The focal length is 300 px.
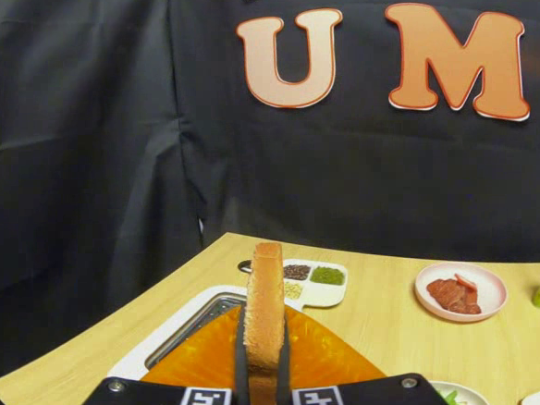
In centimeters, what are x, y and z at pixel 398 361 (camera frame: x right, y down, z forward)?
(18.9, 27.2, 36.2)

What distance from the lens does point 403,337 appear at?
0.412 metres

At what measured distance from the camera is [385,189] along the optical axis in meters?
0.754

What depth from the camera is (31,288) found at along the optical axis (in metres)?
0.589

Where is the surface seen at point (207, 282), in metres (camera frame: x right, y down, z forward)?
(-0.129, 0.193, 0.606)

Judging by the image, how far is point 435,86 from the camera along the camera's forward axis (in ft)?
1.971

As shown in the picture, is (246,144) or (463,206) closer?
(463,206)

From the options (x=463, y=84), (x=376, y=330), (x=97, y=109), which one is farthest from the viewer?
(x=97, y=109)

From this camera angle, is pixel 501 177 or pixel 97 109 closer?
pixel 501 177

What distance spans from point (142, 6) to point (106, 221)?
811 mm

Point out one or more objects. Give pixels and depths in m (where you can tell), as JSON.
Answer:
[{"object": "metal-rimmed white tray", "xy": [183, 317], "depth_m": 0.281}, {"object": "wooden table", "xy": [404, 325], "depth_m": 0.444}, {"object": "orange toaster", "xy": [209, 362]}]

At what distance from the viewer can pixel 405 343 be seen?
1.306 ft

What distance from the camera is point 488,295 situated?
1.549ft

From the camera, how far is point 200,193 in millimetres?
1037

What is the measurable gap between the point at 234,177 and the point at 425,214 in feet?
1.977

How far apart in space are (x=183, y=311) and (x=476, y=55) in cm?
81.7

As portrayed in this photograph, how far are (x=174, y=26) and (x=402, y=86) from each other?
80.5 centimetres

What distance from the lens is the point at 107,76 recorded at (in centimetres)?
71.0
